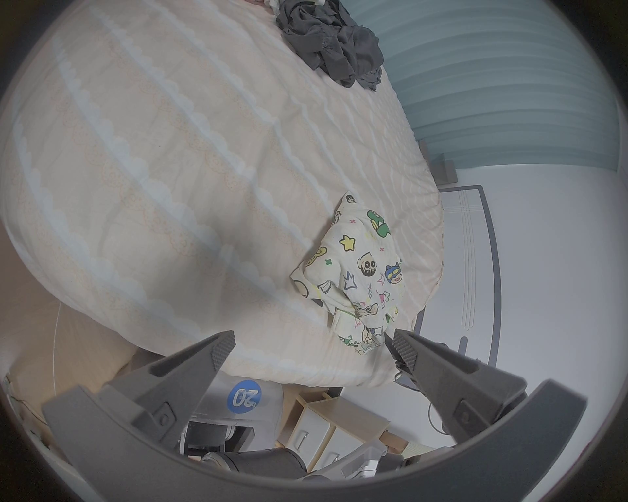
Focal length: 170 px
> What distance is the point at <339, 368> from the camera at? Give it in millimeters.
295mm.
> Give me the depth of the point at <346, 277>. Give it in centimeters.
20.5cm.
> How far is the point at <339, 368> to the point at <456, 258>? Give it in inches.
40.8in.
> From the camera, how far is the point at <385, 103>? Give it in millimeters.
552mm.
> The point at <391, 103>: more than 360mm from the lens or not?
Yes.
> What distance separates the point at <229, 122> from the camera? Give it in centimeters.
14.5cm.
